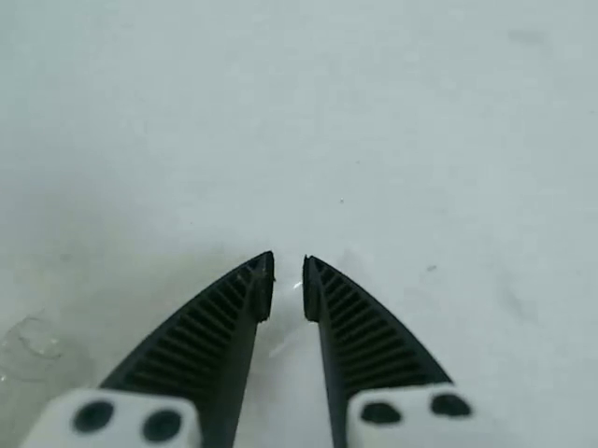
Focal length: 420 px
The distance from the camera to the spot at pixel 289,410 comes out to 6.7 inches.
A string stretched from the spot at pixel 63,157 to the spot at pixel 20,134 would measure 0.8 inches.
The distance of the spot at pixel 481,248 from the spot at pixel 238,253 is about 3.9 inches.
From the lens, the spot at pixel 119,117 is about 6.9 inches away.
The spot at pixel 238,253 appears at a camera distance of 6.8 inches.
